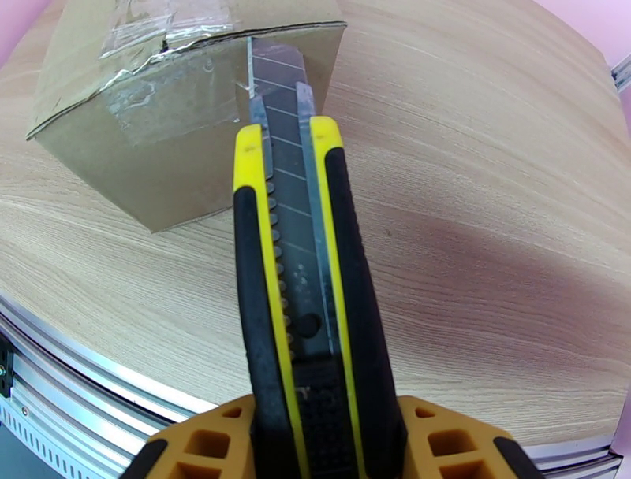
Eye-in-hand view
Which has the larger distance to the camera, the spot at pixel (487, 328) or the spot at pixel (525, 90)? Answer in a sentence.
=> The spot at pixel (525, 90) is the more distant one.
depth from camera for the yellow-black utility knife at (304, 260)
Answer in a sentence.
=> It's 7.4 cm away.
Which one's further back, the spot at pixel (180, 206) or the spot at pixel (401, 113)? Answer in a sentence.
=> The spot at pixel (401, 113) is deeper.
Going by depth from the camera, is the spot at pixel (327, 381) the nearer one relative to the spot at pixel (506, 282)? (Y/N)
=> Y
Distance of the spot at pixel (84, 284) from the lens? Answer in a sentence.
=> I'd estimate 22.2 cm.
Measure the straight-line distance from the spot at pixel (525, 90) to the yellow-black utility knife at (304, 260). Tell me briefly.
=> Close to 38.9 cm.
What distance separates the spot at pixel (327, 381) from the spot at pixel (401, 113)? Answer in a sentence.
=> The distance is about 26.7 cm.
